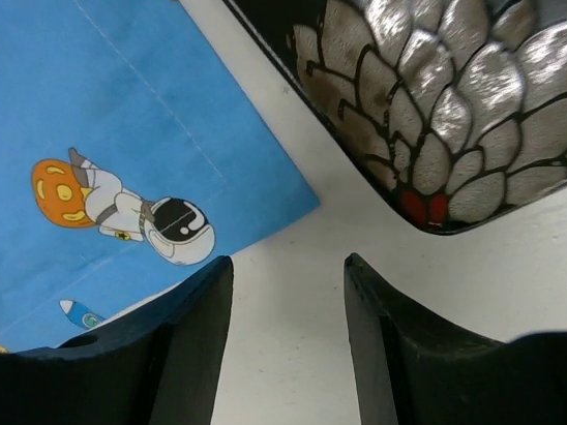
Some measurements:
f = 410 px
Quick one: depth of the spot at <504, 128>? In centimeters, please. Around 11 cm.
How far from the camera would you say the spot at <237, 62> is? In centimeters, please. Around 15 cm.
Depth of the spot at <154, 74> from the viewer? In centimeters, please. Around 16 cm.
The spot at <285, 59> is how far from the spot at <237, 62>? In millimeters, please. Around 37 mm.
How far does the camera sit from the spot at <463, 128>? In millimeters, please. Around 117 mm.
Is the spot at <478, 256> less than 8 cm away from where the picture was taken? No.
